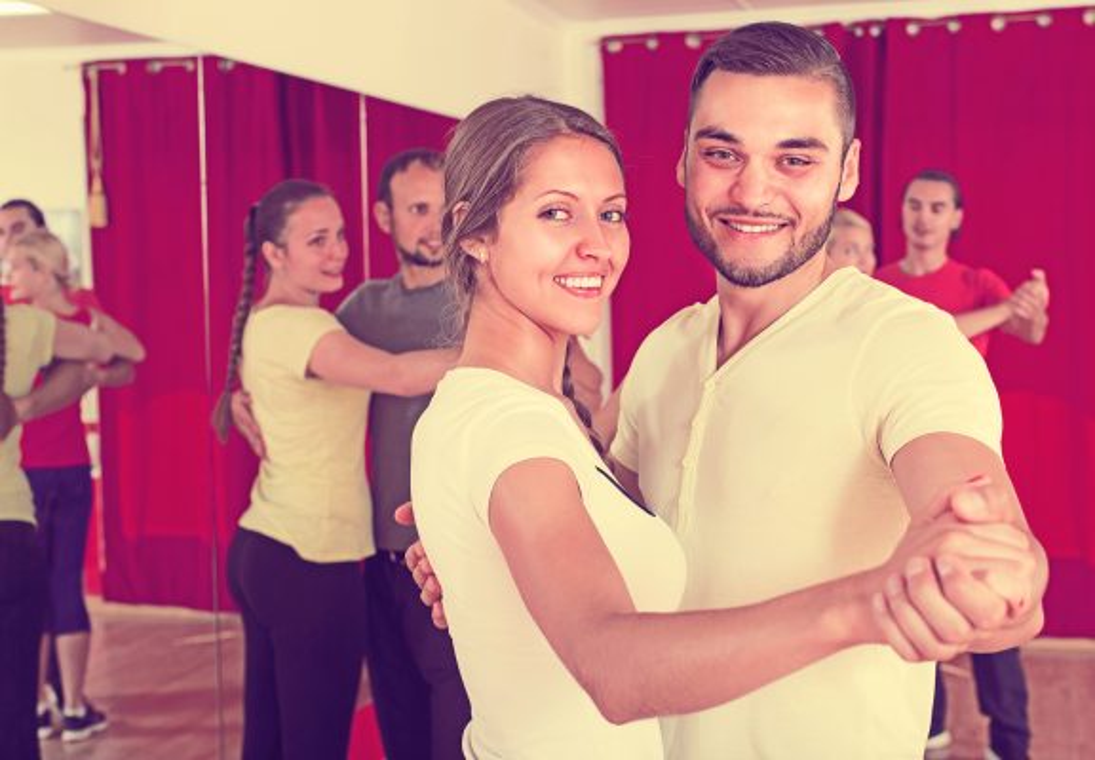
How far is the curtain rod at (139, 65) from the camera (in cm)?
282.0
